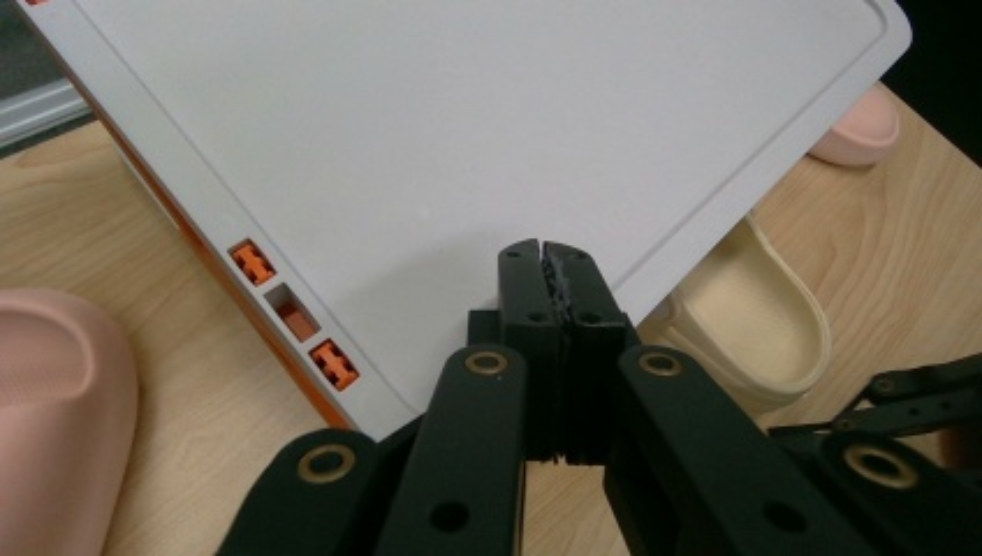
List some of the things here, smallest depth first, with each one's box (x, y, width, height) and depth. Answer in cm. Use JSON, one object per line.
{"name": "white plastic board", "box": [19, 0, 891, 438], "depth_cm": 11.7}
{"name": "pink slipper", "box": [0, 290, 137, 266], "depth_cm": 20.4}

